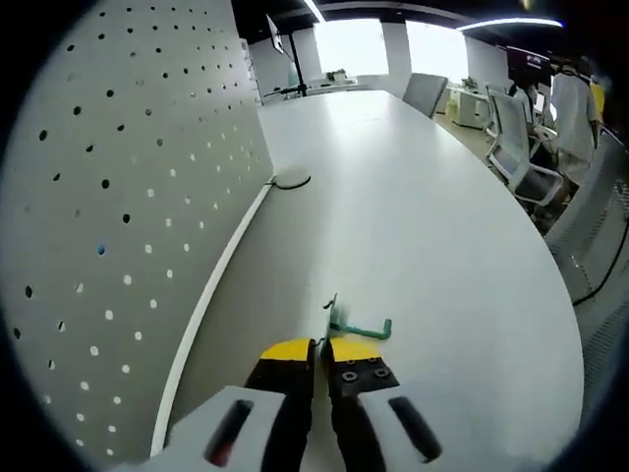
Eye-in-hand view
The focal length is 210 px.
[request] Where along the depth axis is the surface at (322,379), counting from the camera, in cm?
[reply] About 10.5 cm.
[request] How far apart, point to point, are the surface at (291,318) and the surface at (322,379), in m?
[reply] About 0.049 m.
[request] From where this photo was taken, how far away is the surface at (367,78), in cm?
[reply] About 323.1 cm.
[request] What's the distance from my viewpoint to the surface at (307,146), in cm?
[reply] About 39.1 cm.
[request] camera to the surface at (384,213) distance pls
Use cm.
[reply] About 20.2 cm.
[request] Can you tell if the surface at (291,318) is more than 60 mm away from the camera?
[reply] Yes.
